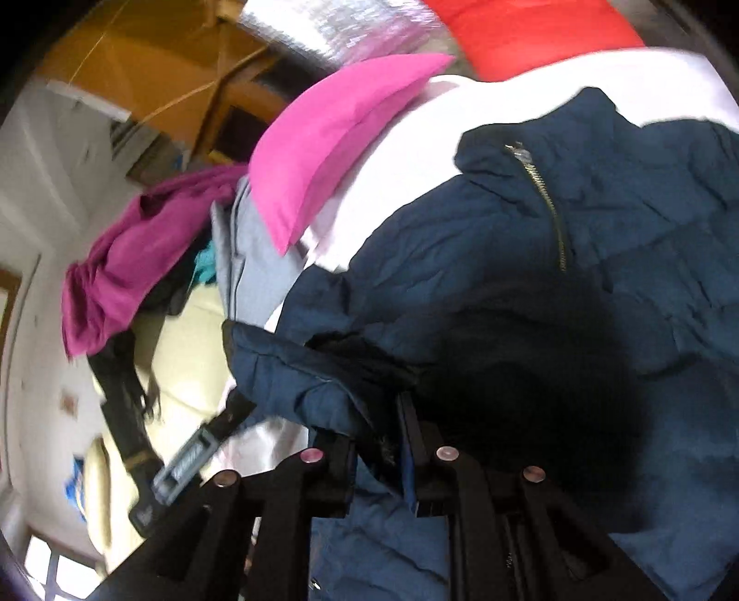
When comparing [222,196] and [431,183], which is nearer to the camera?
[431,183]

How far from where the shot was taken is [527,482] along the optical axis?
0.066 metres

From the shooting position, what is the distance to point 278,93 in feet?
2.098

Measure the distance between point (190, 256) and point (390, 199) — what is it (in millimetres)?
587

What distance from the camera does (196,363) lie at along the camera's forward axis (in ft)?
2.167

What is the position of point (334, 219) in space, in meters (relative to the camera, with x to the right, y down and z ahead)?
(-0.082, -0.213, 0.544)

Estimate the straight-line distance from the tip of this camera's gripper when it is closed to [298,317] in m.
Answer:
0.202

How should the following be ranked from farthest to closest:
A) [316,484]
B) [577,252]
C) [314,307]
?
[314,307], [577,252], [316,484]

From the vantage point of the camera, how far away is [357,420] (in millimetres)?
106

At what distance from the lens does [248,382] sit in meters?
0.125

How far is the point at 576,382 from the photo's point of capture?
0.434ft

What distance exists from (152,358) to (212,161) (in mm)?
775

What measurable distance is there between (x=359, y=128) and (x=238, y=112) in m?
0.582

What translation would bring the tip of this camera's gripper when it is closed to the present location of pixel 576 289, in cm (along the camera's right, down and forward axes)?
(13.6, -6.0, 2.7)

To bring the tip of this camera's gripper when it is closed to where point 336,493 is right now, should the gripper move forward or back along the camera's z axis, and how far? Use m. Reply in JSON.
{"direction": "back", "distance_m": 0.058}

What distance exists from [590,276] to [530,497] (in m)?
0.165

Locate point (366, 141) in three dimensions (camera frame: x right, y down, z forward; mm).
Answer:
(-14, -318, 421)

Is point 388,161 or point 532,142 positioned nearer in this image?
point 532,142

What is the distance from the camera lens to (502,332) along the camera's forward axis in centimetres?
16.5

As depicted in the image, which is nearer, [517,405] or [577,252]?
[517,405]

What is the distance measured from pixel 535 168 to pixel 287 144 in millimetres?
417

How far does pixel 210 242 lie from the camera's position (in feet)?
2.250

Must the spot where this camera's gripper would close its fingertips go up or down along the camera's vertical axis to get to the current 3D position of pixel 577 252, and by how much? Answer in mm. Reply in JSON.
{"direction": "up", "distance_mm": 90}

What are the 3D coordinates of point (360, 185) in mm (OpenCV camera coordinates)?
(-26, -254, 473)

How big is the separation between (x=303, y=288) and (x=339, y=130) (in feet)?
0.880

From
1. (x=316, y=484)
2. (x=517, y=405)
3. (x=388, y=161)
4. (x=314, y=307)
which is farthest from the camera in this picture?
(x=388, y=161)

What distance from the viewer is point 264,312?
0.646 m
